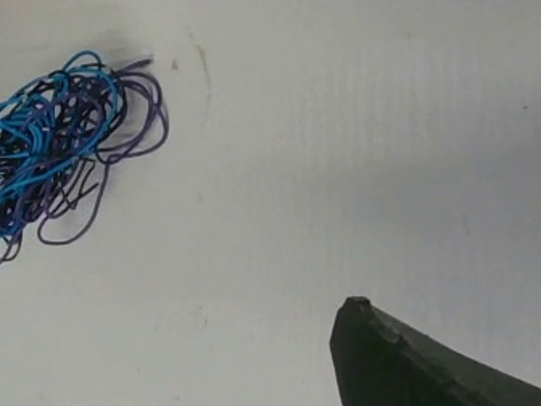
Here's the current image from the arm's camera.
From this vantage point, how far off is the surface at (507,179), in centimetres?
24.7
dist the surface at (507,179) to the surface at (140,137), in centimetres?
16.7
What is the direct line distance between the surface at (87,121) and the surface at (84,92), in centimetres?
1.4
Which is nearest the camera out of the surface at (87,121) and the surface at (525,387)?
surface at (525,387)
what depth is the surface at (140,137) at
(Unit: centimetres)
33.4
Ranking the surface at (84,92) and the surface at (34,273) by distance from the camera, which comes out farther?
surface at (34,273)
